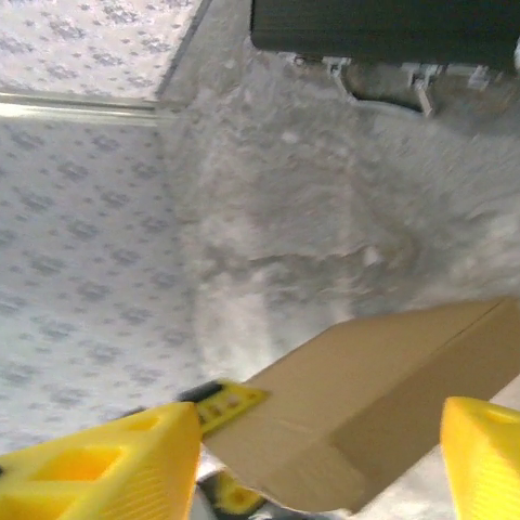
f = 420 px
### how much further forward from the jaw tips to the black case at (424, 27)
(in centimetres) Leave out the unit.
20.6

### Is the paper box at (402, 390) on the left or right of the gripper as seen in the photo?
right

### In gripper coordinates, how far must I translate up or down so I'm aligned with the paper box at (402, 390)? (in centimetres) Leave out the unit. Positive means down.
+7.7

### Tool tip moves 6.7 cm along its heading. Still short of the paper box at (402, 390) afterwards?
Yes.

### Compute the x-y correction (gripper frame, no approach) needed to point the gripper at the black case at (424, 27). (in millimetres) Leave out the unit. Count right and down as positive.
+62, -90

